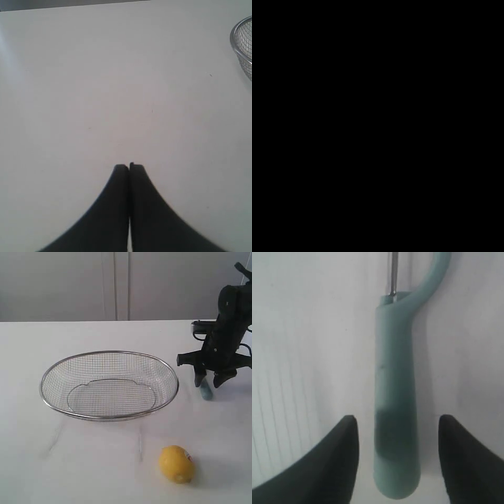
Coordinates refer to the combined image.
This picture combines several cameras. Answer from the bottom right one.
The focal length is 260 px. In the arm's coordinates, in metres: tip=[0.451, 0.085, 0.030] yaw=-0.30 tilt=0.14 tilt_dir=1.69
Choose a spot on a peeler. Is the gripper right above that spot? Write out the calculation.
Peeler: at (395, 383)
Going straight down, the gripper lands at: (399, 432)
Error right in the image ≈ -0.003 m
Error up in the image ≈ 0.024 m
Image right, in the arm's axes = (cos(yaw), sin(yaw)) = (cos(-0.30), sin(-0.30)) = (0.955, -0.296)
Image up, in the arm's axes = (-sin(yaw), cos(yaw)) = (0.296, 0.955)
Move = error right · image right + error up · image up = -0.003 · (0.955, -0.296) + 0.024 · (0.296, 0.955) = (0.004, 0.024) m
New position = tip + move = (0.451, 0.085) + (0.004, 0.024) = (0.455, 0.109) m
Length of the move = √(0.004² + 0.024²) = 0.024 m
Lined up (within 0.02 m)? 0.024 ≥ 0.02, so no
